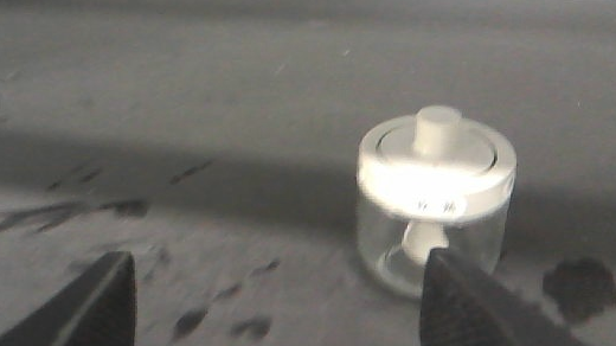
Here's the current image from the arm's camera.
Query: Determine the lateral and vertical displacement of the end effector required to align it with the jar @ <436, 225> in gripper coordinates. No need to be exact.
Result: right 8 cm, then down 7 cm
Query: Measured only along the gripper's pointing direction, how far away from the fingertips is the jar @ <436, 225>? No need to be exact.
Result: approximately 16 cm
